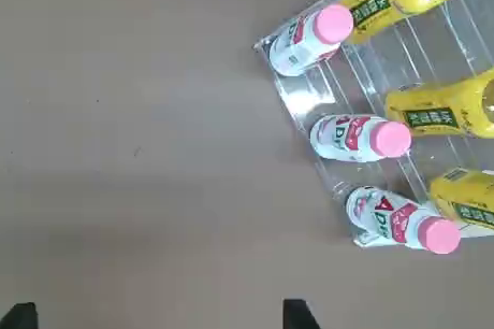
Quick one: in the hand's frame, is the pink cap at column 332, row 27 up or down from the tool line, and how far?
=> 15.8 cm up
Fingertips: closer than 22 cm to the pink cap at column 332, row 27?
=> no
